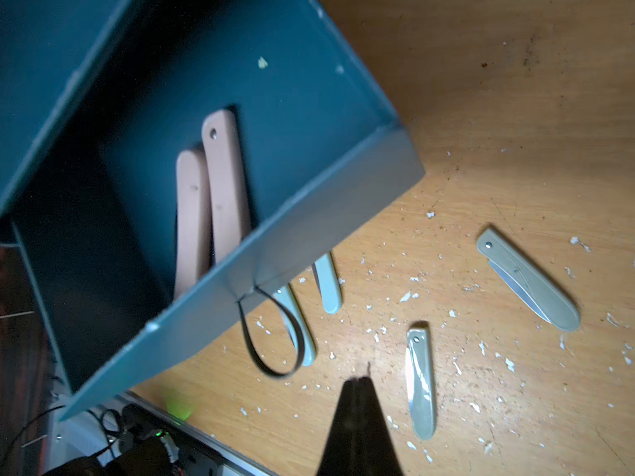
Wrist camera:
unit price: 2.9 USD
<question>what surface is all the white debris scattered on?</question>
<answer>a light brown wooden surface</answer>
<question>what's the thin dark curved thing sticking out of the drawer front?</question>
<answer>It's a loop that looks like a pull handle.</answer>
<question>what depth is the worktop at column 570, row 118 at
Give it in inches. Roughly is fine.</question>
<answer>Its depth is about 8 inches.</answer>
<question>Depth of the spot at pixel column 557, row 466 from the viewer? Give it in inches. Roughly is fine.</question>
<answer>It's about 8 inches away.</answer>
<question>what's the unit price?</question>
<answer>2.9 USD</answer>
<question>From the camera, how far is the spot at pixel column 406, row 12? Give it in inches. Roughly is fine.</question>
<answer>The spot at pixel column 406, row 12 sits about 11 inches away.</answer>
<question>How far away from the viewer does the spot at pixel column 359, row 322 sit? Give it in inches. Roughly is fine.</question>
<answer>Roughly 12 inches from the viewpoint.</answer>
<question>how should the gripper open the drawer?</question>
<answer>hook the loop and pull gently</answer>
